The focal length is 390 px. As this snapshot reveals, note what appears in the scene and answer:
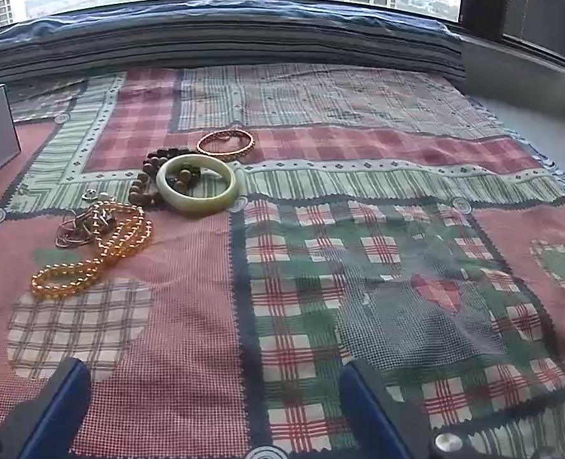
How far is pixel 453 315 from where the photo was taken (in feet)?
0.885

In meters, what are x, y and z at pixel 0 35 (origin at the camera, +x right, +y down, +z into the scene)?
(-0.569, -0.433, 0.592)

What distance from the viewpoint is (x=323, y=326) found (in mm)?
259

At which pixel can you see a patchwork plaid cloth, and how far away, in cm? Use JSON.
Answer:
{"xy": [314, 292], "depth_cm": 28.2}

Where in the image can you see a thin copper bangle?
(225, 142)

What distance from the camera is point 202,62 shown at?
67.9cm

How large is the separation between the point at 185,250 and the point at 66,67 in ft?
1.885

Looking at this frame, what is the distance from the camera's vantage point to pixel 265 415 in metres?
0.208

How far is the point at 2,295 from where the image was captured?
0.816 feet

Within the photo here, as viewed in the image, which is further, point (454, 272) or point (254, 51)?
point (254, 51)

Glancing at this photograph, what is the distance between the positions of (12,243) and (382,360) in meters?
0.325

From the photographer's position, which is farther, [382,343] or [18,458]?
[382,343]

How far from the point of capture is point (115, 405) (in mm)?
196

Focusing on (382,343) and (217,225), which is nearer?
(382,343)

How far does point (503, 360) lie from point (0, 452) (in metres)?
0.290

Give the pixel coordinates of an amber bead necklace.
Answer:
(105, 255)

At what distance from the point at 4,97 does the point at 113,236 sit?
0.273 meters

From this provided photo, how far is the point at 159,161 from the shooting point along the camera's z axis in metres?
0.391

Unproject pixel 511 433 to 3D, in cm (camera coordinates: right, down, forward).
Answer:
(15.8, 12.7, 20.0)

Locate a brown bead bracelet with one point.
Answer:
[150,178]

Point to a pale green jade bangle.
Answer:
(197, 185)

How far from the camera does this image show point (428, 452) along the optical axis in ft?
0.235
